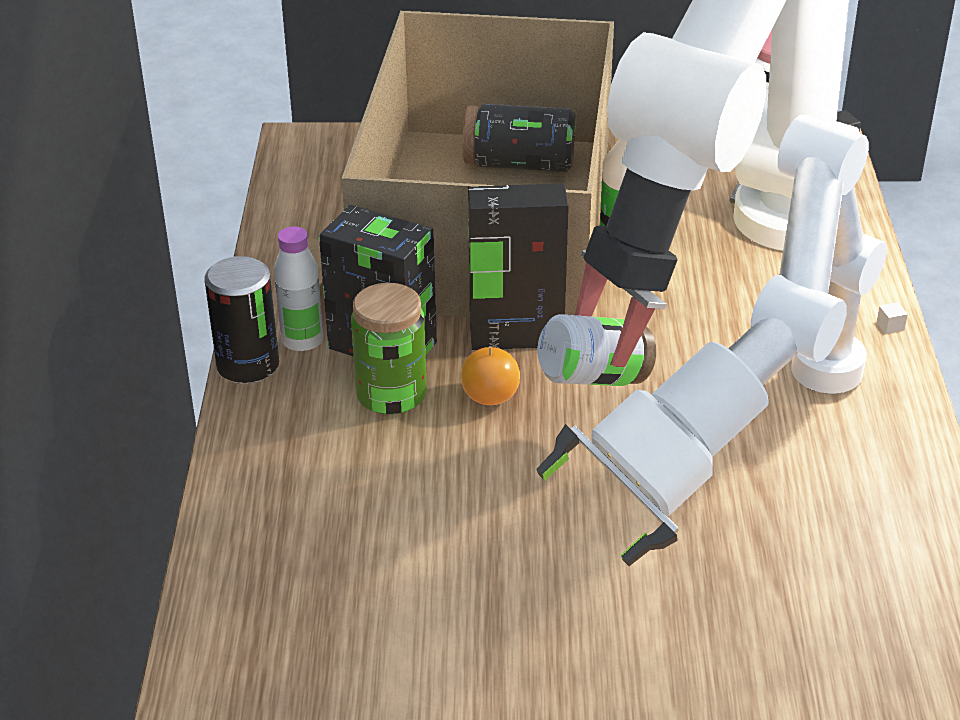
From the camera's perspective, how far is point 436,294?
1.790 m

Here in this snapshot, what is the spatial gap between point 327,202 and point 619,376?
0.564 m

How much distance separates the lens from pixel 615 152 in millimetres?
1807

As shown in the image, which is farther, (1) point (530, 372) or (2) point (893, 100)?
(2) point (893, 100)

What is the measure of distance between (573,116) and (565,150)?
0.046m

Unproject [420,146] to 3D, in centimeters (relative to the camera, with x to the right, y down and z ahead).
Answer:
(-7.5, -27.0, 207.6)

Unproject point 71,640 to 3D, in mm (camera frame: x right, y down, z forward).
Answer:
(-435, 298, 1750)

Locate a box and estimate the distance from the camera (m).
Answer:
[374,260], 1.652 m

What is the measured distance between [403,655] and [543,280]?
45.7 cm

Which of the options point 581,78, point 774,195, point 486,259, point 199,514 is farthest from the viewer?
point 581,78

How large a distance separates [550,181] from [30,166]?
66.7 centimetres

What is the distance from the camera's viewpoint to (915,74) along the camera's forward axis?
3361 millimetres

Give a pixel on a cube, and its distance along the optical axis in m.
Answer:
(892, 318), 1.763 m

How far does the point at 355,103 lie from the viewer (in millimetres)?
2502

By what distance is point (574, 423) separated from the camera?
1.664 meters

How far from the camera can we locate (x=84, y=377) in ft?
5.922

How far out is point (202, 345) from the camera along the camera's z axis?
3.101m

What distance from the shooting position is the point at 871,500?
157.4 centimetres

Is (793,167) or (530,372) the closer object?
(793,167)
